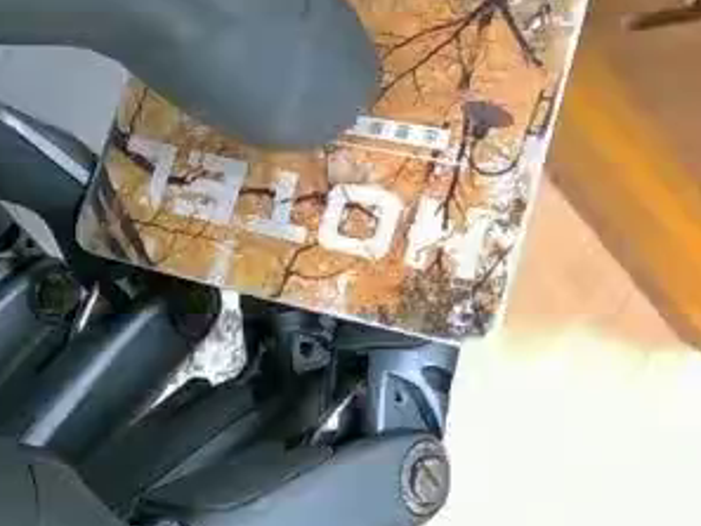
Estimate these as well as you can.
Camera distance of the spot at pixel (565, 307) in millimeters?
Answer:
about 257 millimeters
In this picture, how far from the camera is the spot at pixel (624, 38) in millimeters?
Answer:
about 183 millimeters
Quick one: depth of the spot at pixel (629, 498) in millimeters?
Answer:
about 271 millimeters
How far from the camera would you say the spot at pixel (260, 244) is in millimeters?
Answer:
about 123 millimeters
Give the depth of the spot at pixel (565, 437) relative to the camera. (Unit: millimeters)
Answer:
about 260 millimeters
